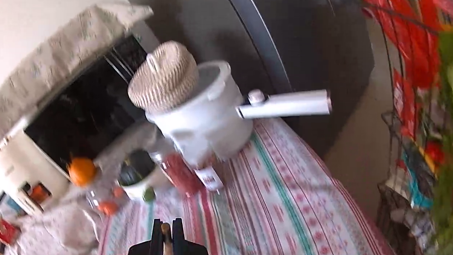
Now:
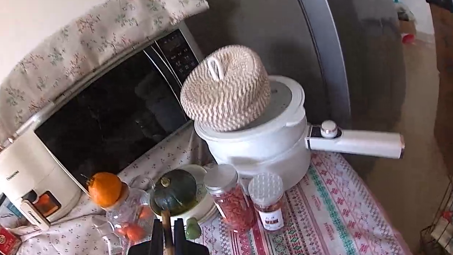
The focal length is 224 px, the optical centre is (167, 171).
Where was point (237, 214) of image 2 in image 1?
[183, 179]
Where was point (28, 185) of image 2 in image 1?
[23, 178]
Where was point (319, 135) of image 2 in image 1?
[248, 103]
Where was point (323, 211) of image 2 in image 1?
[262, 170]
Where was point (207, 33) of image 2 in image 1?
[162, 32]
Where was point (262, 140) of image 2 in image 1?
[191, 113]
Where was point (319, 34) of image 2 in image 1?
[246, 18]
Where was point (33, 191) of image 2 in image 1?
[27, 184]
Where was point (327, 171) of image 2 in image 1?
[269, 136]
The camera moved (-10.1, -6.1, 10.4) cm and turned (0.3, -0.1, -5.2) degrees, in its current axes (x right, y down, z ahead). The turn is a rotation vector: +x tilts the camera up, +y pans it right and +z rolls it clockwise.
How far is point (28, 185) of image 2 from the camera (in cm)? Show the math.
Match in image 1: (23, 178)
Lens distortion: too large to triangulate
Estimated depth ≈ 59.6 cm
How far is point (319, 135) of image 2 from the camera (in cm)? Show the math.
Match in image 1: (248, 103)
Lens distortion: too large to triangulate
Estimated depth ≈ 35.7 cm
